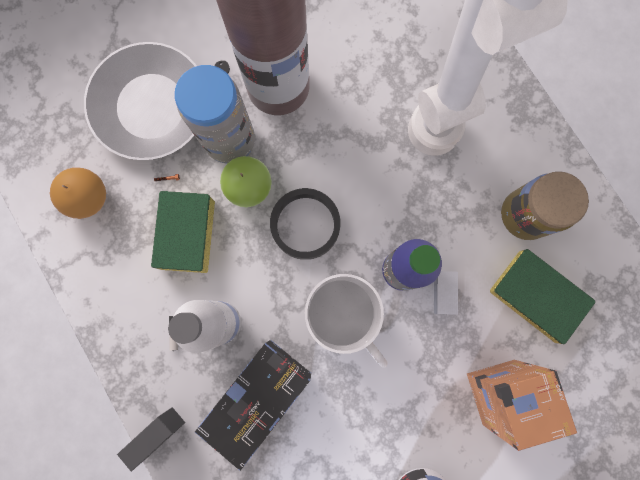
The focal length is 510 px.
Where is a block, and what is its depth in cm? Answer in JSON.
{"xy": [446, 293], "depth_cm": 65.4}
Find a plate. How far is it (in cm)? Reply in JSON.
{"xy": [138, 101], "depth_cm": 70.7}
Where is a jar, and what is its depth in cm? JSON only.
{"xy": [545, 206], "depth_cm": 58.7}
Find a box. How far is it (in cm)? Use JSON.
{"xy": [151, 438], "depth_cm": 59.3}
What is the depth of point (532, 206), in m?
0.592
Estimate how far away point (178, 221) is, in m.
0.650
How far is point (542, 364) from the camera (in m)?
0.663
